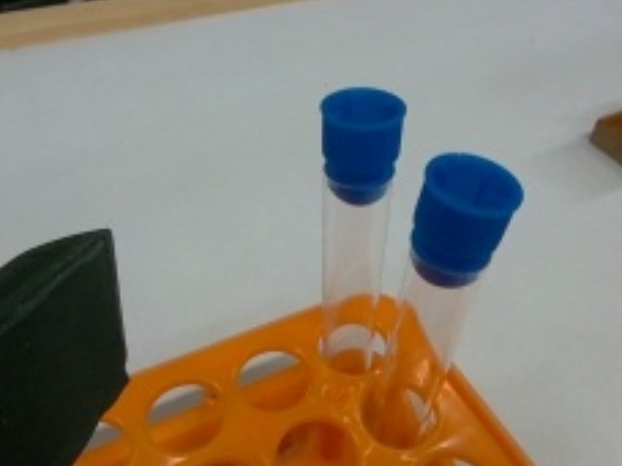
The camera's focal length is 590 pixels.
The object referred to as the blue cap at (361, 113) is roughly 2 centimetres long.
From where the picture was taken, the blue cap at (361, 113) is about 12 centimetres away.
